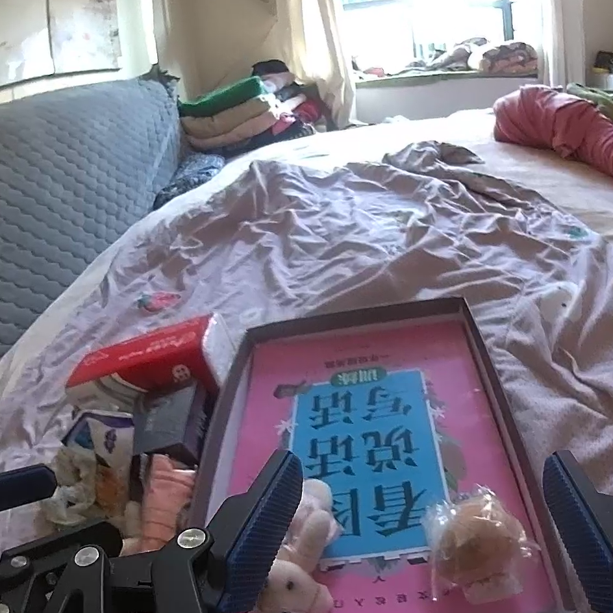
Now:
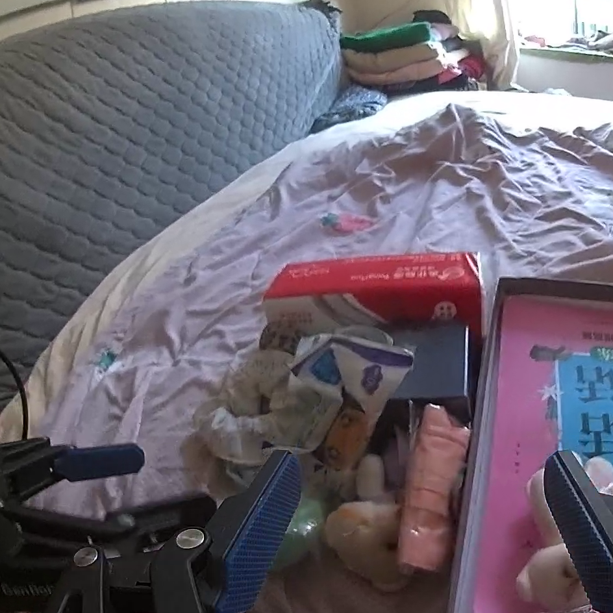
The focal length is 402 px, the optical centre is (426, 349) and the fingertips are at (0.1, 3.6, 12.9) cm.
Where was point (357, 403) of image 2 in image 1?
[104, 461]
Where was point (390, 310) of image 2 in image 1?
[144, 380]
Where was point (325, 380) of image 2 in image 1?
[86, 447]
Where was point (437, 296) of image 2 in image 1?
[174, 361]
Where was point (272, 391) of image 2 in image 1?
[80, 463]
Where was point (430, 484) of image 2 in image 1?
[157, 518]
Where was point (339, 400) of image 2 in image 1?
[94, 461]
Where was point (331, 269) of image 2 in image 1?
[108, 353]
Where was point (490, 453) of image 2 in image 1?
[228, 487]
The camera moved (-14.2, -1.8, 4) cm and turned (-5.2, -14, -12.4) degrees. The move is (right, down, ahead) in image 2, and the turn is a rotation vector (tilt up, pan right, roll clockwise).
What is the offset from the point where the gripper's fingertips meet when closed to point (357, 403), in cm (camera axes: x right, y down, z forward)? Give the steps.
In image 1: (104, 461)
Lens distortion: too large to triangulate
Depth by eye ≈ 22.3 cm
Right of the camera = (x - centre x) × depth / focal length = (357 - 426) × 22.3 / 402 = -3.8 cm
Down from the camera = (y - centre y) × depth / focal length = (403 - 349) × 22.3 / 402 = 3.0 cm
Offset = (right, down, depth) - fingertips = (-3.8, 3.0, 22.3) - (0.1, 3.6, 12.9) = (-3.9, -0.6, 9.4) cm
Between the fingers? no
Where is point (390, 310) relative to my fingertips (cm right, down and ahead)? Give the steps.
In image 1: (144, 380)
Lens distortion: too large to triangulate
Depth by eye ≈ 30.1 cm
Right of the camera = (x - centre x) × depth / focal length = (390 - 426) × 30.1 / 402 = -2.7 cm
Down from the camera = (y - centre y) × depth / focal length = (310 - 349) × 30.1 / 402 = -2.9 cm
Offset = (right, down, depth) - fingertips = (-2.7, -2.9, 30.1) - (0.1, 3.6, 12.9) = (-2.8, -6.5, 17.2) cm
Between the fingers? no
